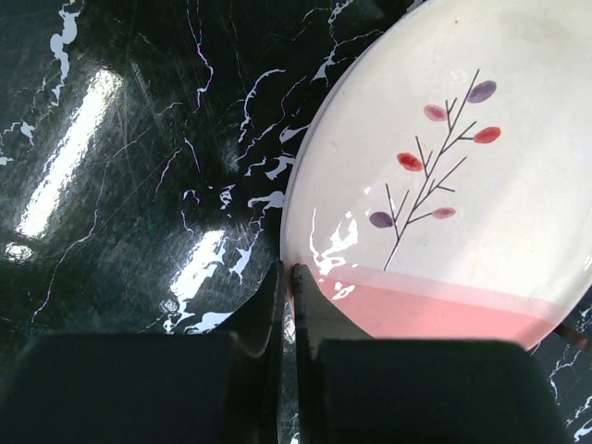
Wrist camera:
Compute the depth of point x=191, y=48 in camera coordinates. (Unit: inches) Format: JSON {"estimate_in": 6.2}
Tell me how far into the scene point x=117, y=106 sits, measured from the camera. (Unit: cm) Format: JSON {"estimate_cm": 15.7}
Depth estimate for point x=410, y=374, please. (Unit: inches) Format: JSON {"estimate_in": 1.3}
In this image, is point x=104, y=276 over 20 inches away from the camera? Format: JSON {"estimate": false}
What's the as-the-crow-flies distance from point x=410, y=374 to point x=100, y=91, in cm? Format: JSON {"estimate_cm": 16.9}
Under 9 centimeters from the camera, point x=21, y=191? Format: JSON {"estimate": false}
